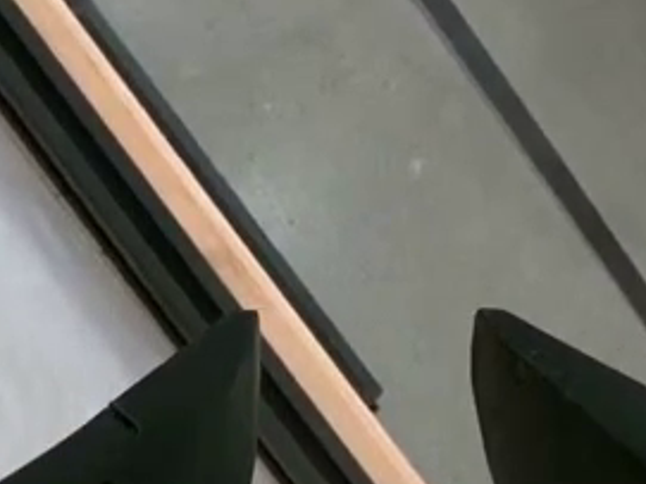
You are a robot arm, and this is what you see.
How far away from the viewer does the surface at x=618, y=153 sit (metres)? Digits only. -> 1.696
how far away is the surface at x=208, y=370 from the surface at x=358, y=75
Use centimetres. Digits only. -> 138.3
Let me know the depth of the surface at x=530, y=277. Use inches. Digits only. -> 58.2
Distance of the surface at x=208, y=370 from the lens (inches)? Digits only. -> 3.4
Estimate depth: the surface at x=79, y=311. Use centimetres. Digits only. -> 24.3
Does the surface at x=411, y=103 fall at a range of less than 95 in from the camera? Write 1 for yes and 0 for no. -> 1
